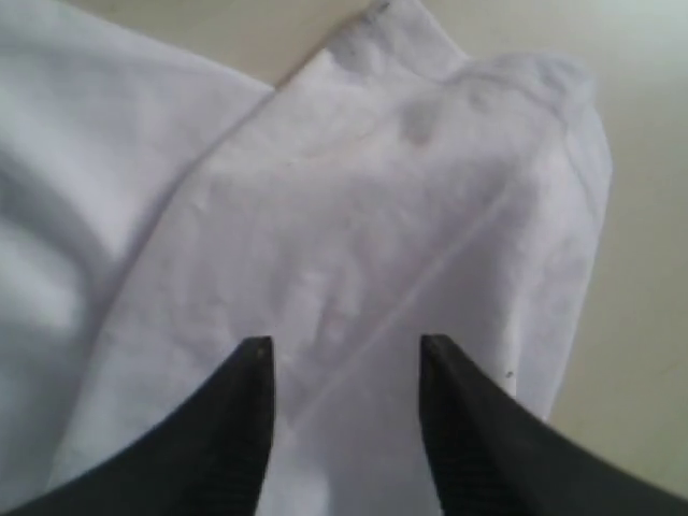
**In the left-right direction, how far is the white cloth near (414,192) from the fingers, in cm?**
right 2.8

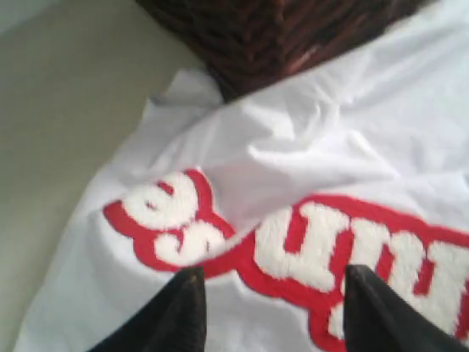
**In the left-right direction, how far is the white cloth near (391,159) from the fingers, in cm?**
right 7.9

